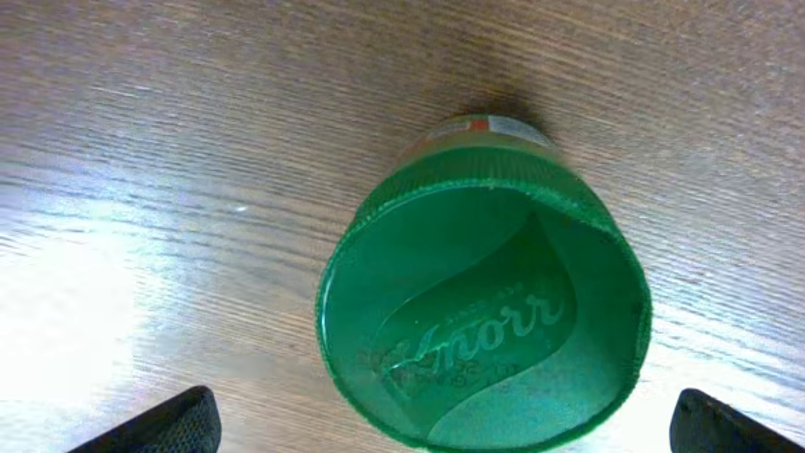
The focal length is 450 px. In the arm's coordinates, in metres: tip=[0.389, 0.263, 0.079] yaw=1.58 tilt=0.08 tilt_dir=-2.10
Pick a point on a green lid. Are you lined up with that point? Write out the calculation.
Green lid: at (483, 313)
Spot straight below the gripper: (439, 414)
Gap right in the image ≈ 0.008 m
Gap up in the image ≈ 0.023 m
Image right, in the arm's axes = (cos(yaw), sin(yaw)) = (cos(1.58), sin(1.58)) = (-0.009, 1.000)
Image up, in the arm's axes = (-sin(yaw), cos(yaw)) = (-1.000, -0.009)
Move = gap right × image right + gap up × image up = 0.008 × (-0.009, 1.000) + 0.023 × (-1.000, -0.009) = (-0.023, 0.008) m
Target = tip + move = (0.389, 0.263) + (-0.023, 0.008) = (0.366, 0.271) m
Distance to move = √((-0.023)² + 0.008²) = 0.024 m
Lined up (within 0.02 m)? 0.024 ≥ 0.02, so no
